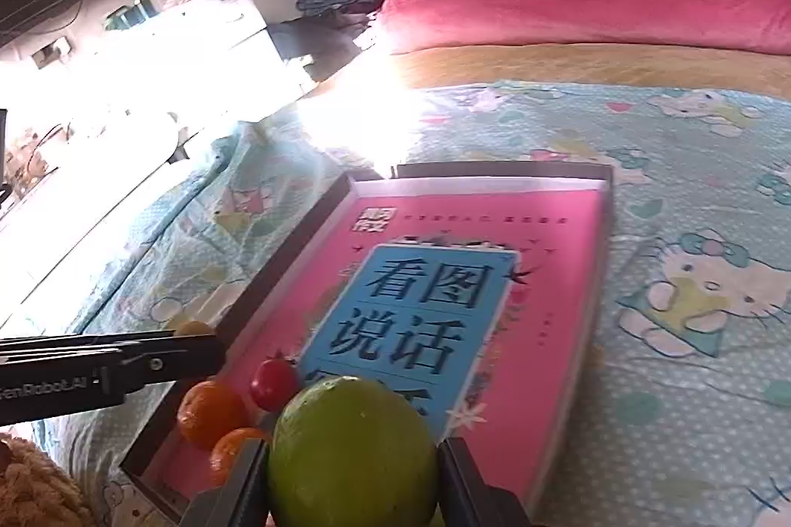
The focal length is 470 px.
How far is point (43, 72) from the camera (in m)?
1.089
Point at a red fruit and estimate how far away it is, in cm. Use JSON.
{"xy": [275, 382], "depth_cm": 26.4}
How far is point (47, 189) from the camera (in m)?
1.052
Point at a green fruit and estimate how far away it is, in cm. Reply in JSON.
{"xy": [351, 454], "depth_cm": 10.0}
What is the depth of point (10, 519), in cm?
21.2
